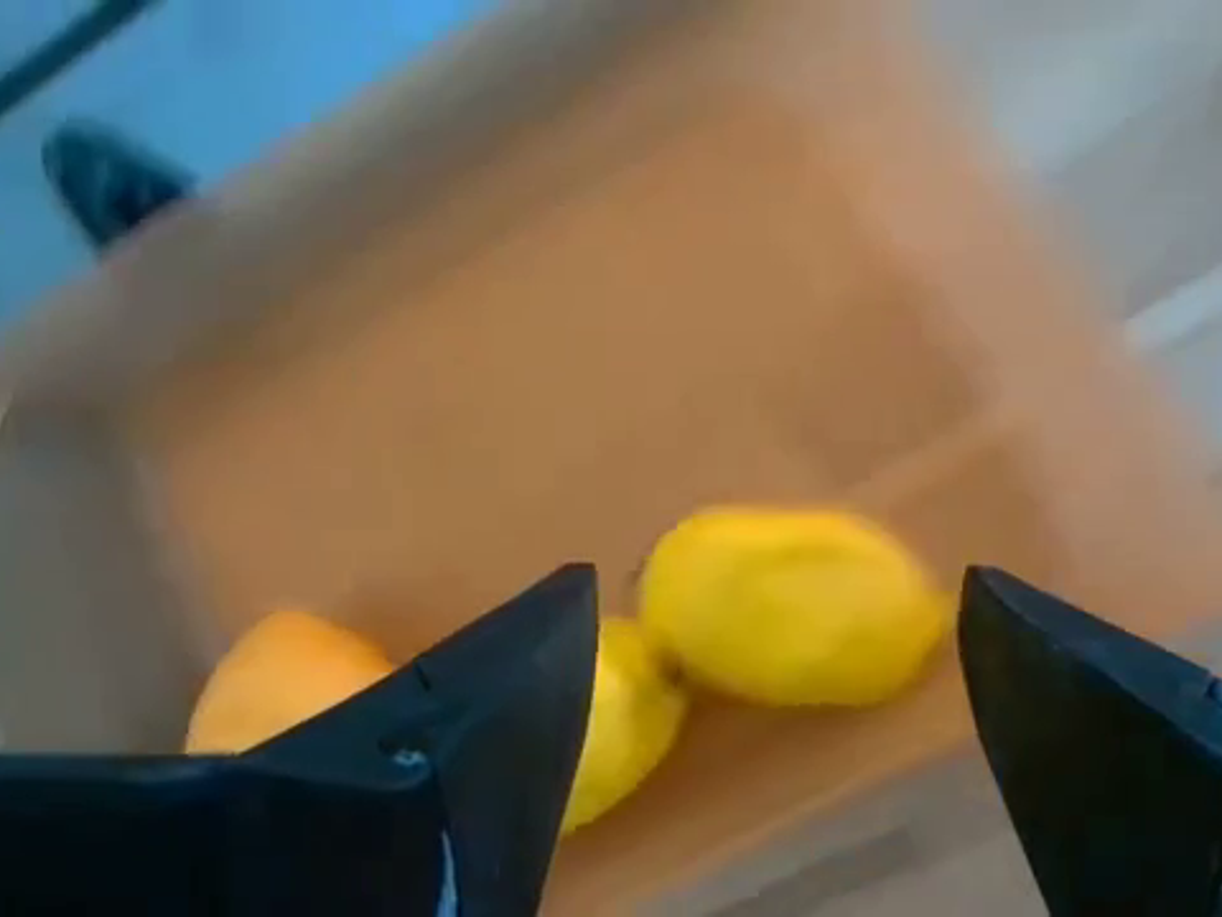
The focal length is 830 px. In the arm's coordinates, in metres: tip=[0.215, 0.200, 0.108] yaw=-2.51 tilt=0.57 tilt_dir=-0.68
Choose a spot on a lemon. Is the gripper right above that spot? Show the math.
Lemon: pixel (793, 607)
Where the gripper would land: (788, 620)
Gap right in the image ≈ 0.002 m
Gap up in the image ≈ 0.002 m
Image right, in the arm's axes = (cos(yaw), sin(yaw)) = (cos(-2.51), sin(-2.51)) = (-0.807, -0.590)
Image up, in the arm's axes = (-sin(yaw), cos(yaw)) = (0.590, -0.807)
Move = gap right × image right + gap up × image up = 0.002 × (-0.807, -0.590) + 0.002 × (0.590, -0.807) = (0.000, -0.003) m
Goal = tip + move = (0.215, 0.200) + (0.000, -0.003) = (0.215, 0.197) m
Length of the move = √(0.000² + (-0.003)²) = 0.003 m
Lined up (within 0.02 m)? 0.003 < 0.02, so yes
